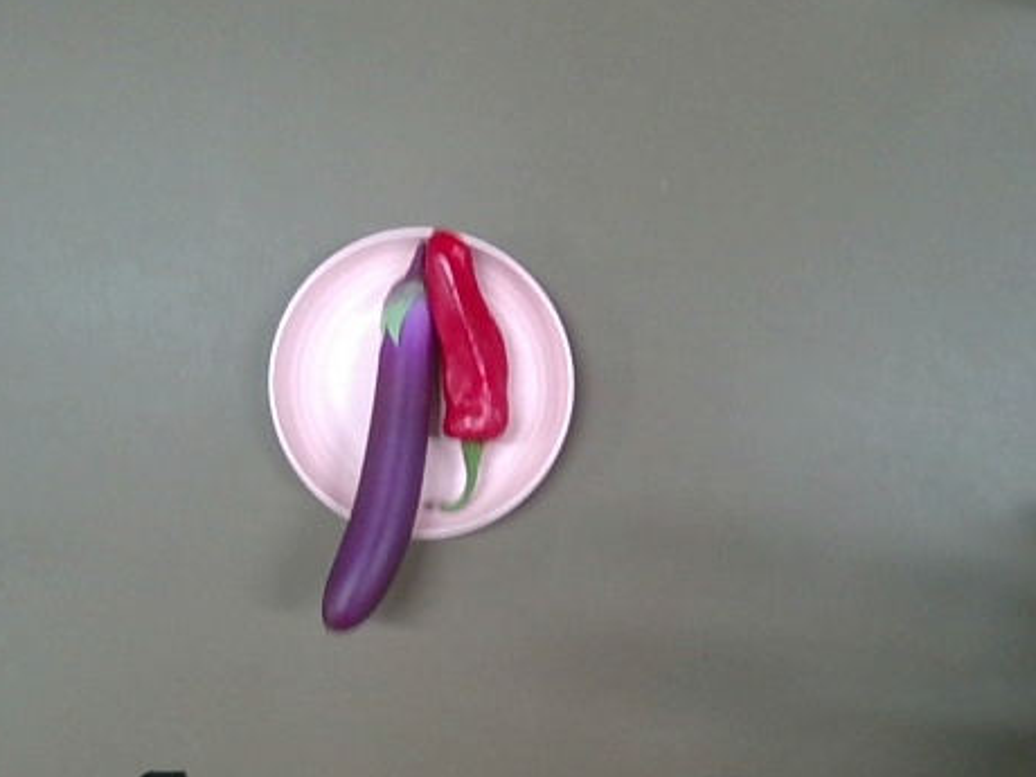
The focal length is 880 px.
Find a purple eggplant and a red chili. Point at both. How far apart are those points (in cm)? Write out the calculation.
Purple eggplant: pixel (393, 469), depth ≈ 54.0 cm
Red chili: pixel (474, 345), depth ≈ 55.0 cm
Gap across the image ≈ 9.3 cm
Depth gap = 55.0 - 54.0 = 1.0 cm
Distance = sqrt(gap across the image^2 + depth gap^2) = sqrt(9.3^2 + 1.0^2) = 9.4 cm
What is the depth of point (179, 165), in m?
0.578
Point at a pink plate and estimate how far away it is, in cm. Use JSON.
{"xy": [327, 338], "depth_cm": 58.4}
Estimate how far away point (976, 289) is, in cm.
59.3
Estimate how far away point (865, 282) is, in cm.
59.1
